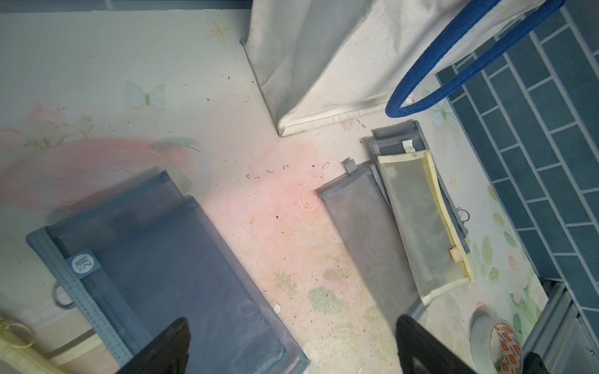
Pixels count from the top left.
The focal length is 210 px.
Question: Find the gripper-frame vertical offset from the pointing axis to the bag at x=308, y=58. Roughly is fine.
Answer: up: 12 centimetres

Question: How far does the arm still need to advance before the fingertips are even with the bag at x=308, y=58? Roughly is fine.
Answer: 22 centimetres

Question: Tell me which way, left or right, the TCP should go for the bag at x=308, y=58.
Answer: right

